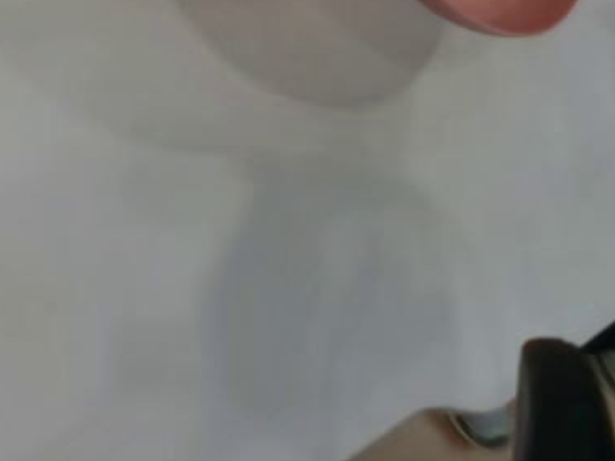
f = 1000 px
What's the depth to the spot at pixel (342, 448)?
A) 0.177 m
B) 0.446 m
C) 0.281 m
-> B
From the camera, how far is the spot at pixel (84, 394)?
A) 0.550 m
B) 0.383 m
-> B
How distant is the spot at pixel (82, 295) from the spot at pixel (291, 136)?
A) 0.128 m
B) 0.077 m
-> A
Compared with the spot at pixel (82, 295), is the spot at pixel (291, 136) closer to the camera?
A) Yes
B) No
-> B
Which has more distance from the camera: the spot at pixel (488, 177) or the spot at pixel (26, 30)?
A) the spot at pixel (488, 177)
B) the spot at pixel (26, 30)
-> A
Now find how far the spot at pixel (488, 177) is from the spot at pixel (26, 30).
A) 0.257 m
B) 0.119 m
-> A
